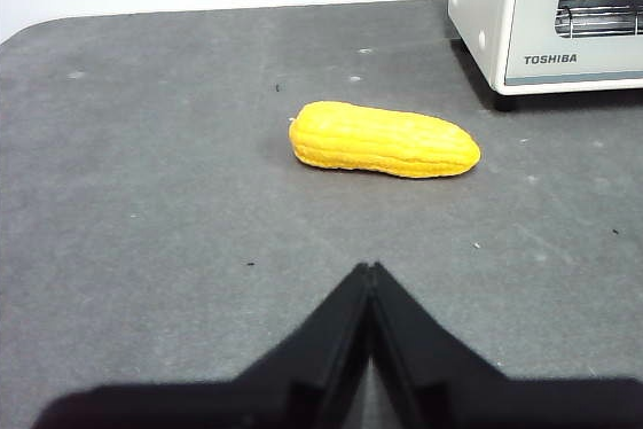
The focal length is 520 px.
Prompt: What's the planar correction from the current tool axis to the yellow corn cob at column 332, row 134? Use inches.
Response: left 1.0, then down 1.1

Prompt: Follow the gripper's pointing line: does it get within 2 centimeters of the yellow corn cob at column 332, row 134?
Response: no

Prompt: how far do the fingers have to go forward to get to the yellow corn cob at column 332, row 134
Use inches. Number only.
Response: 9.4

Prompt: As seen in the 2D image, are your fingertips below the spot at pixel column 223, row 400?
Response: no

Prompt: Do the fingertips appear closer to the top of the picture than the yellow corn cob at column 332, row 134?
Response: no

